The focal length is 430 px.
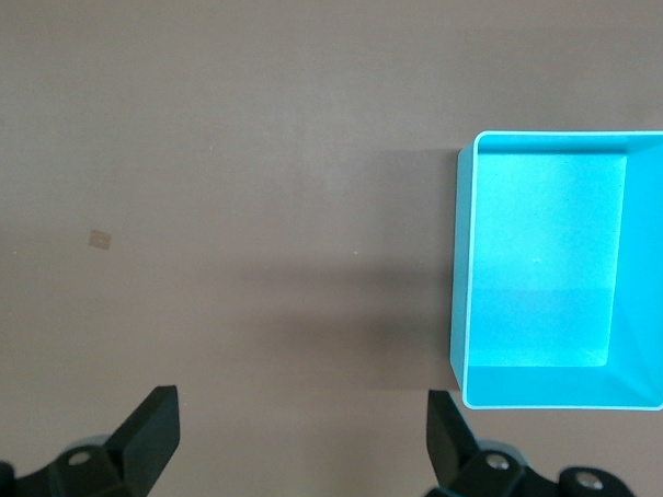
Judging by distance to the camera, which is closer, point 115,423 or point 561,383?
point 561,383

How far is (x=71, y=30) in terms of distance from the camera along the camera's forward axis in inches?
21.43

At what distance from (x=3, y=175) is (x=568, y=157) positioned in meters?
0.756

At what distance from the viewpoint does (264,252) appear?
58.0 cm

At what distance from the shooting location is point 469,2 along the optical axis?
52.5 cm

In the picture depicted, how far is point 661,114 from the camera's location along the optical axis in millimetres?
537

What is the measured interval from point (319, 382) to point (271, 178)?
29.4 cm

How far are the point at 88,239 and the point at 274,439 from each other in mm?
389

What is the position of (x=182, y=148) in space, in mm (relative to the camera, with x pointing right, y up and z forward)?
(-198, 134, 563)

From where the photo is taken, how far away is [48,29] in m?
0.545

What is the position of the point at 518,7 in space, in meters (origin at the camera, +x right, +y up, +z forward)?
(0.235, 0.304, 0.524)

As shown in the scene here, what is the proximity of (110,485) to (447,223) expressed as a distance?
1.706ft

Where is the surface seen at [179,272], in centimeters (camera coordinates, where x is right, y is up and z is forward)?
(-21.1, -3.2, 58.8)

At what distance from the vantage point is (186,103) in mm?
554

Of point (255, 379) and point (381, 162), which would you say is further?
point (255, 379)

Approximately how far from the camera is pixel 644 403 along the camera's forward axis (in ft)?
1.617

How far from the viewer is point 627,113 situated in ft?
1.765

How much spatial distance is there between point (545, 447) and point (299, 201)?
0.499 meters

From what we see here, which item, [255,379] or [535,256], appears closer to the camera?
[535,256]

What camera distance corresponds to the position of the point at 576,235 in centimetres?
56.1

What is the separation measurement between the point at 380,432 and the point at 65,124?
61.1 cm
